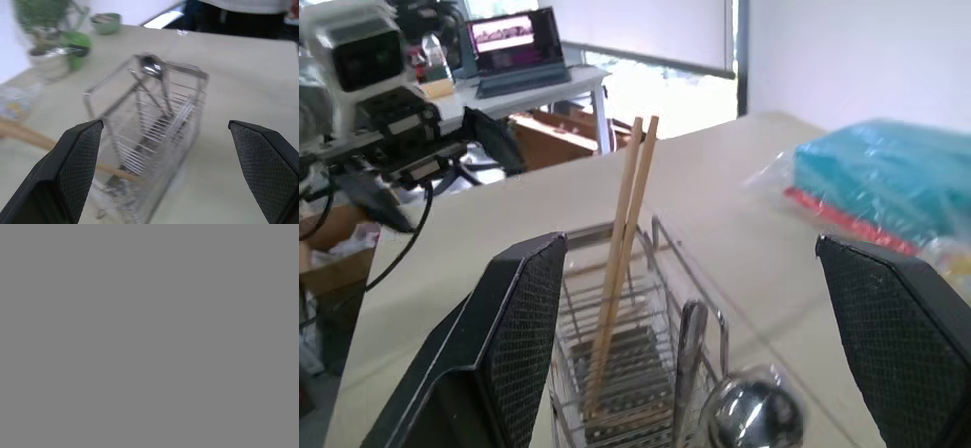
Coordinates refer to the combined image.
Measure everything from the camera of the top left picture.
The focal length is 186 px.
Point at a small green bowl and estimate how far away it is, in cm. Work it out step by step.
Position in the image: (106, 22)
Opposite edges: (91, 24), (120, 24)
Size in the image = 120 - 91 = 29 px
Actual size ~ 12.1 cm
Depth = focal length * actual size / size in the image = 186 * 12.1 / 29 = 77.6 cm
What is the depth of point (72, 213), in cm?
6.4
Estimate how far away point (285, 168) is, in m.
0.06
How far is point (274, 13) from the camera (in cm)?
78.7
